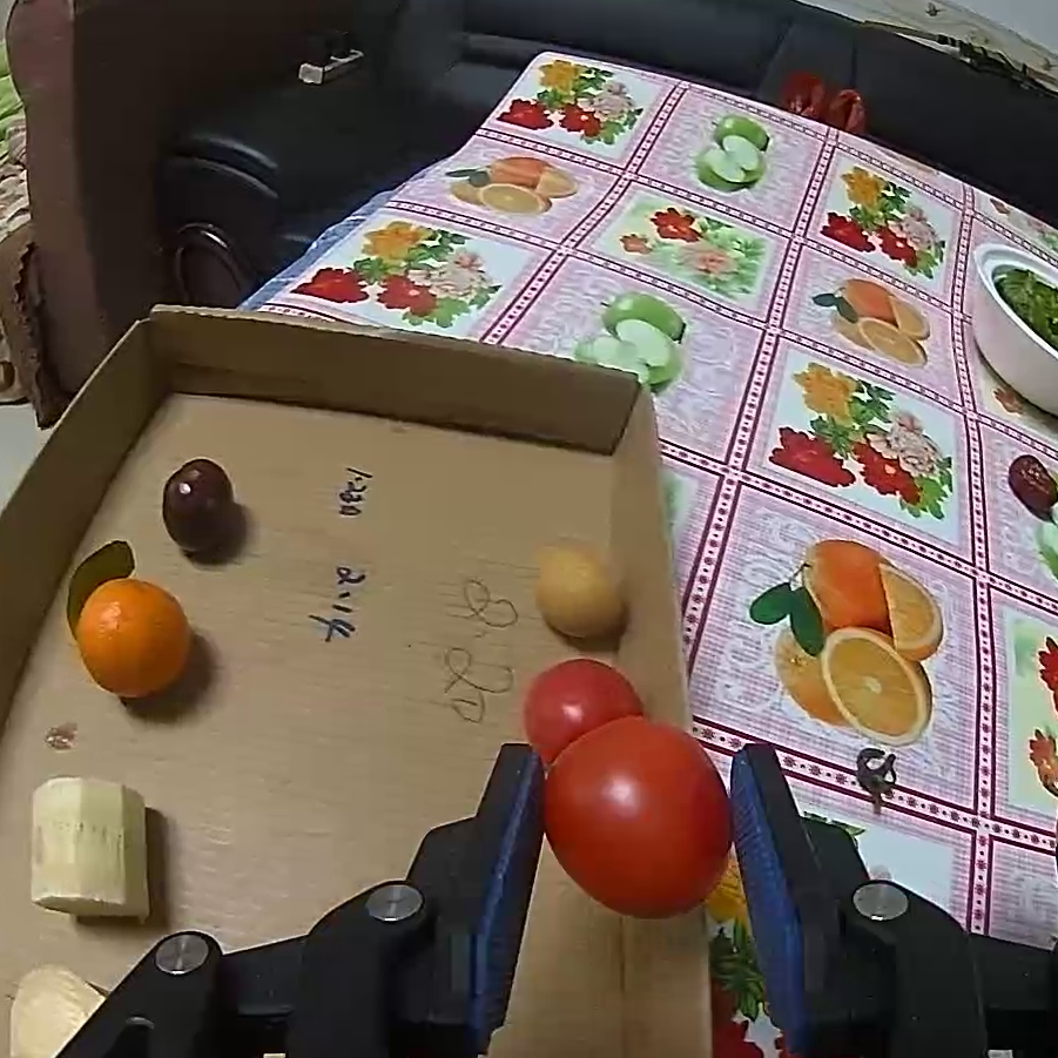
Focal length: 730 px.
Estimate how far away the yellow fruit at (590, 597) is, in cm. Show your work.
Physical span: about 2.8 cm
Opposite edges: (536, 589), (626, 603)
Span in pixels = sqrt((626 - 536)^2 + (603 - 589)^2) = 91 px
Distance = focal length * physical span / span in pixels = 730 * 2.8 / 91 = 22.5 cm
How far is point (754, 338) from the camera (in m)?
0.366
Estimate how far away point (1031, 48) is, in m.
1.133
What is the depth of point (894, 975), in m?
0.066
